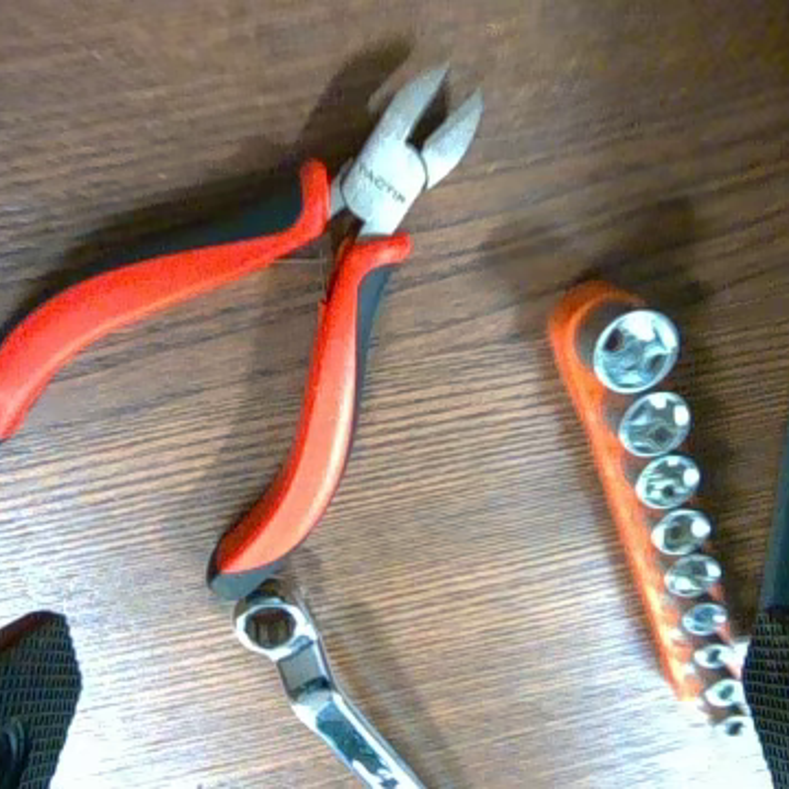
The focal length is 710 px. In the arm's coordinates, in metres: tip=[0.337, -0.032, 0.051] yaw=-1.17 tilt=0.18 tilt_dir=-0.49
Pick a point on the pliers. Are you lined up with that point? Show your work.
Pliers: at (211, 255)
Where the gripper would land: (371, 452)
Error right in the picture ≈ -0.028 m
Error up in the picture ≈ 0.044 m
Picture right, in the arm's axes = (cos(yaw), sin(yaw)) = (cos(-1.17), sin(-1.17)) = (0.390, -0.921)
Picture up, in the arm's axes = (-sin(yaw), cos(yaw)) = (0.921, 0.390)
Move = error right × picture right + error up × picture up = -0.028 × (0.390, -0.921) + 0.044 × (0.921, 0.390) = (0.030, 0.043) m
Goal = tip + move = (0.337, -0.032) + (0.030, 0.043) = (0.367, 0.011) m
Length of the move = √(0.030² + 0.043²) = 0.052 m
Lined up (within 0.02 m)? 0.052 ≥ 0.02, so no
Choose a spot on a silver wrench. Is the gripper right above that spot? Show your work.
Silver wrench: at (275, 627)
Where the gripper would land: (371, 452)
Error right in the picture ≈ -0.023 m
Error up in the picture ≈ -0.040 m
Picture right, in the arm's axes = (cos(yaw), sin(yaw)) = (cos(-1.17), sin(-1.17)) = (0.390, -0.921)
Picture up, in the arm's axes = (-sin(yaw), cos(yaw)) = (0.921, 0.390)
Move = error right × picture right + error up × picture up = -0.023 × (0.390, -0.921) + (-0.040) × (0.921, 0.390) = (-0.046, 0.006) m
Goal = tip + move = (0.337, -0.032) + (-0.046, 0.006) = (0.291, -0.026) m
Length of the move = √((-0.046)² + 0.006²) = 0.046 m
Lined up (within 0.02 m)? 0.046 ≥ 0.02, so no
